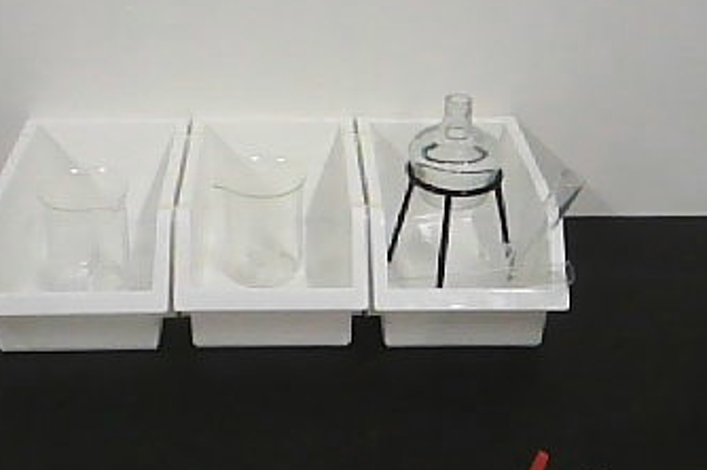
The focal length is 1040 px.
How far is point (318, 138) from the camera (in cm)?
100.1
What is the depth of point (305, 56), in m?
0.981
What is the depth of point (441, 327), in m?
0.845
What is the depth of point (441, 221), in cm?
102.0
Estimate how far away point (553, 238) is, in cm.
83.4
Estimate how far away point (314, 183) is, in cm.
101.8
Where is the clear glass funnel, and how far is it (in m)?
(538, 193), 0.882 m
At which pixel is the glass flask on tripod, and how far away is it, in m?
(454, 166), 0.888 m
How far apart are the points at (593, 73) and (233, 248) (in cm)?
37.9
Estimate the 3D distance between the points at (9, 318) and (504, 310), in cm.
39.3
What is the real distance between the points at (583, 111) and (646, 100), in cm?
6.3
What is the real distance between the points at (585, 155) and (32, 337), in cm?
54.8
